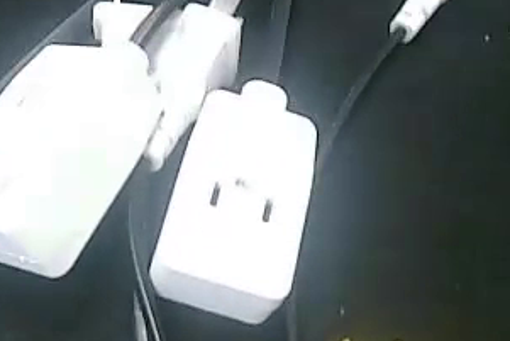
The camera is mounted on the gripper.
Before I pick it up, is the white outlet block @ [234, 201] wider than 0.042m? Return a boolean.
=> false
Give me the longest visible dimension of the white outlet block @ [234, 201].
=> 0.058m
